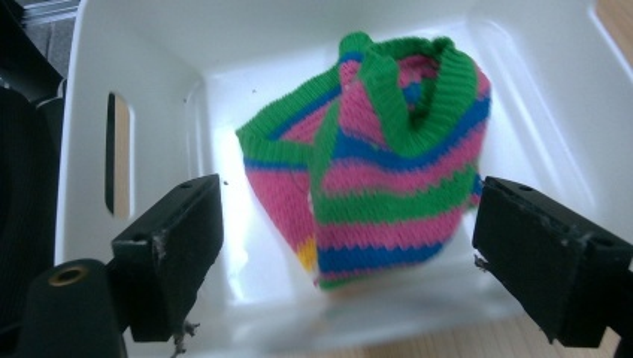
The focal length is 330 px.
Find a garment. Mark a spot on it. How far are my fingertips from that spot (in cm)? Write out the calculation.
Where the fingertips would meet: at (341, 197), depth: about 11.2 cm
Garment: at (373, 157), depth: about 15.5 cm
Ahead = object depth - fingertip depth = 15.5 - 11.2 = 4.3 cm
Right of the fingertips: about 1.9 cm
Down from the fingertips: about -1.7 cm
Total distance = sqrt(ahead^2 + right^2 + down^2) = sqrt(4.3^2 + 1.9^2 + (-1.7)^2) = 5.0 cm
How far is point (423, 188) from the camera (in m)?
0.171
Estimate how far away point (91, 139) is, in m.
0.152
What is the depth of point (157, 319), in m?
0.068
